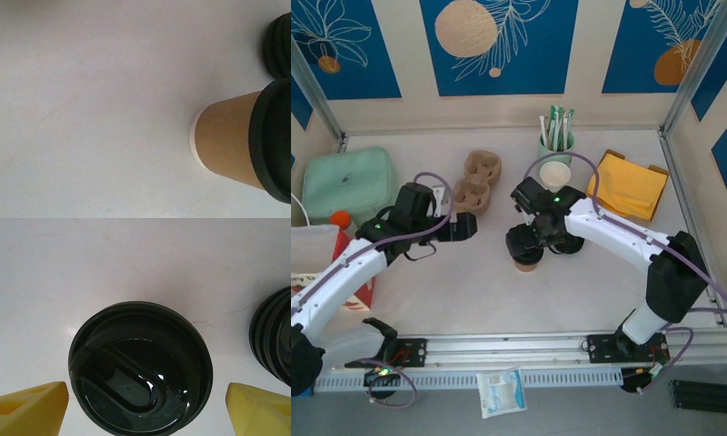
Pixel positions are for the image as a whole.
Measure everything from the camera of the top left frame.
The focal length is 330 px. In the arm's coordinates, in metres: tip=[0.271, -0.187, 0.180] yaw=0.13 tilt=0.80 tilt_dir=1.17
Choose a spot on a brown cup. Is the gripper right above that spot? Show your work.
Brown cup: pixel (228, 138)
Going straight down, the gripper lands at: (22, 160)
Offset right in the picture ≈ 0.136 m
Offset up in the picture ≈ 0.013 m
Picture right, in the arm's axes = (cos(yaw), sin(yaw)) = (cos(0.13), sin(0.13)) = (0.992, 0.130)
Picture up, in the arm's axes = (-sin(yaw), cos(yaw)) = (-0.130, 0.992)
Move = offset right × picture right + offset up × picture up = 0.136 × (0.992, 0.130) + 0.013 × (-0.130, 0.992) = (0.133, 0.031) m
Goal = tip + move = (0.271, -0.187) + (0.133, 0.031) = (0.404, -0.156) m
Length of the move = √(0.133² + 0.031²) = 0.137 m
Lined up (within 0.02 m)? 0.137 ≥ 0.02, so no
